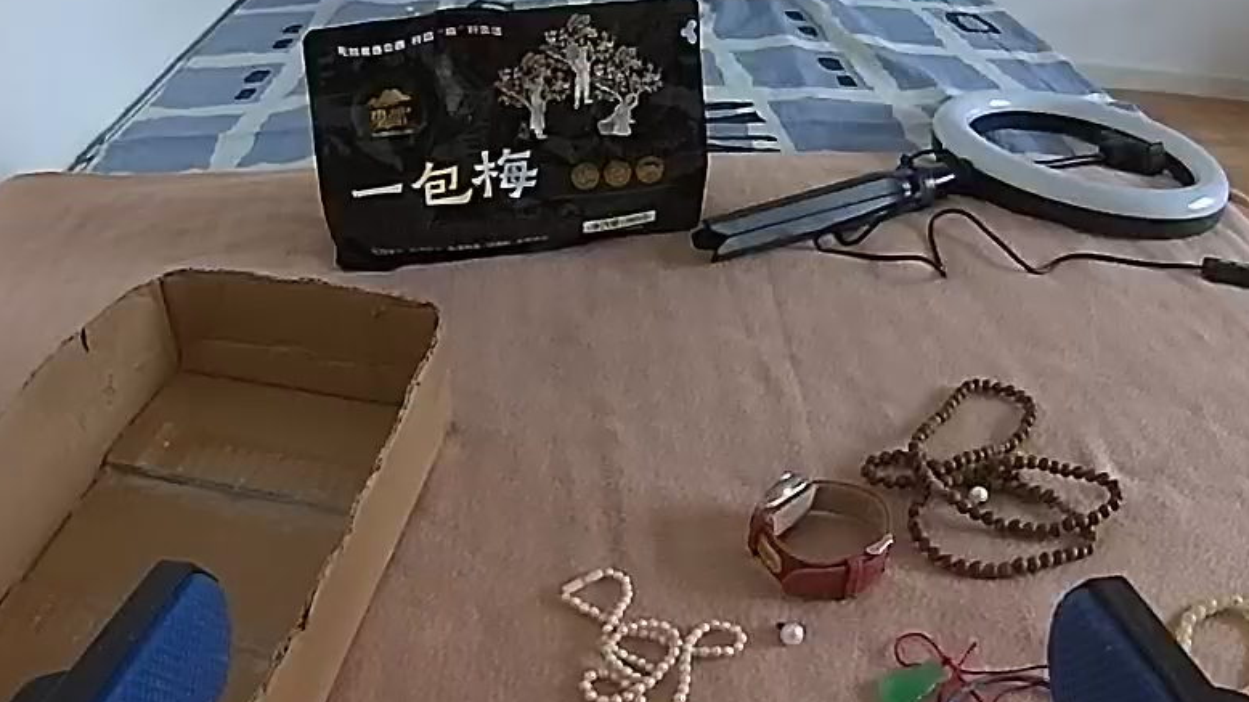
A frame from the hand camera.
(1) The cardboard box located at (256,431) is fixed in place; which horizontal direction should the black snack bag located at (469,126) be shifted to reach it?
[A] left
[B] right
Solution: A
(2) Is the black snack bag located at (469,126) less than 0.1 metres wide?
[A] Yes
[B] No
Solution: B
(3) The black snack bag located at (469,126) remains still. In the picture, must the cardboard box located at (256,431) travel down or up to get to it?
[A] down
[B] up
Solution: B
